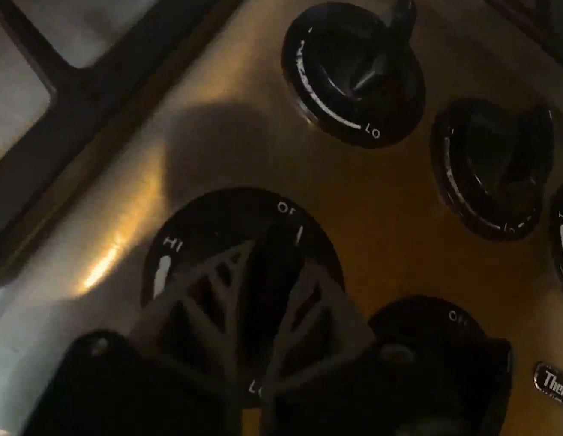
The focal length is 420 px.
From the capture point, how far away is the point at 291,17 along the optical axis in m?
0.167

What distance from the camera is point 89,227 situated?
0.407ft

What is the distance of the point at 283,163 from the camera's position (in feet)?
0.498

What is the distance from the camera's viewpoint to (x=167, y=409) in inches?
2.61

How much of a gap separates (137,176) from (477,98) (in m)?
0.161

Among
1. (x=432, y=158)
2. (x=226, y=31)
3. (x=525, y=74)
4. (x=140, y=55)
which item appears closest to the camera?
(x=140, y=55)

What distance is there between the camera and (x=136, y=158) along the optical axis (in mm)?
133

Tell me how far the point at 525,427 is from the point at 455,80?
15.4 centimetres

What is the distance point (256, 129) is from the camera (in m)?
0.151

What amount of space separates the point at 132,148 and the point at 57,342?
6.4 cm

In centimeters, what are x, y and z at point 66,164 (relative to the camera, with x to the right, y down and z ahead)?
(-5.7, -1.3, 10.4)

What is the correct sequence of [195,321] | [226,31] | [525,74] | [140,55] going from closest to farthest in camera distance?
1. [195,321]
2. [140,55]
3. [226,31]
4. [525,74]

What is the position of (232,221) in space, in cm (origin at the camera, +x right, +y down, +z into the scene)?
(-1.5, 0.2, 13.4)

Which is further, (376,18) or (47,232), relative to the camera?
(376,18)

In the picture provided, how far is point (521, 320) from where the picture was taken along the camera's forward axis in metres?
0.177

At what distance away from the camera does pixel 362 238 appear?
0.157 metres

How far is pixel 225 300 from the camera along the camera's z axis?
9.6 centimetres

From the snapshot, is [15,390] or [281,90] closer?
[15,390]

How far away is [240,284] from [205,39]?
0.329 feet

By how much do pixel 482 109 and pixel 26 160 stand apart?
18.6 centimetres

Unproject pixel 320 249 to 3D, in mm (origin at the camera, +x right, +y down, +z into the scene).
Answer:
(13, 11, 145)

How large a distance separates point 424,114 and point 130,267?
0.448 feet

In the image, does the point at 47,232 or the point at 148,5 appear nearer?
the point at 47,232
